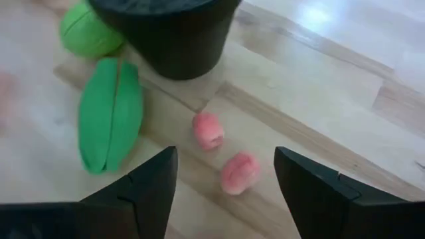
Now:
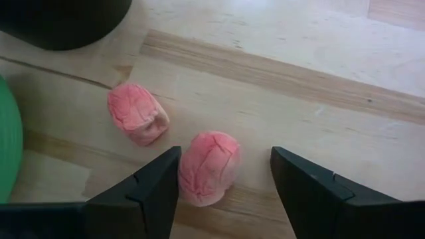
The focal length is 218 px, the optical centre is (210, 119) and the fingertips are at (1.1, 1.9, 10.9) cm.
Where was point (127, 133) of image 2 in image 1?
[199, 141]
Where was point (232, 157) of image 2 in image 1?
[257, 170]
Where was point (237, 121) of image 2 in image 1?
[264, 152]
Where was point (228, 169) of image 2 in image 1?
[253, 176]
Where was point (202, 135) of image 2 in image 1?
[241, 153]
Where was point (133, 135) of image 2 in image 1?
[202, 143]
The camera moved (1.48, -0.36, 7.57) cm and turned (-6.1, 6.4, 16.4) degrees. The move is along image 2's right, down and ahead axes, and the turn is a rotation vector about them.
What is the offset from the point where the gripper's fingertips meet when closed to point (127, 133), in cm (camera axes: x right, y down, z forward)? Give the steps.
Same point in image 1: (199, 141)
Lens distortion: small
Without the rotation = (199, 141) rotated by (6.1, -6.4, -16.4) degrees = (178, 124)
Disparity in x = 178 − 127 = 51 px
Pixels from centre = 178 − 210 = -32 px
Depth = (focal length × move right − pixels from centre × move ahead) / disparity = (218 × 1.48 − (-32) × 7.57) / 51 = (322.64 − (-242.24)) / 51 = 564.88 / 51 = 11.1 cm
Right of the camera = (x − centre x) × depth / focal length = (127 − 210) × 11.1 / 218 = -4.2 cm
Down from the camera = (y − centre y) × depth / focal length = (133 − 119) × 11.1 / 218 = 0.7 cm
Offset = (right, down, depth) − fingertips = (-4.2, 0.7, 11.1) − (1.1, 1.9, 10.9) = (-5.3, -1.2, 0.2) cm
Is that point where the fingertips would close? no
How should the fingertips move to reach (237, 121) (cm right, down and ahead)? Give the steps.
Same point in image 1: (264, 152)
Lens distortion: small
Without the rotation = (264, 152) rotated by (6.1, -6.4, -16.4) degrees = (242, 116)
Disparity in x = 242 − 237 = 5 px, too small to triangulate
Depth by eye ≈ 12.2 cm
Right of the camera = (x − centre x) × depth / focal length = (237 − 210) × 12.2 / 218 = 1.5 cm
Down from the camera = (y − centre y) × depth / focal length = (121 − 119) × 12.2 / 218 = 0.1 cm
Offset = (right, down, depth) − fingertips = (1.5, 0.1, 12.2) − (1.1, 1.9, 10.9) = (0.4, -1.8, 1.3) cm
Is that point where the fingertips would close? no
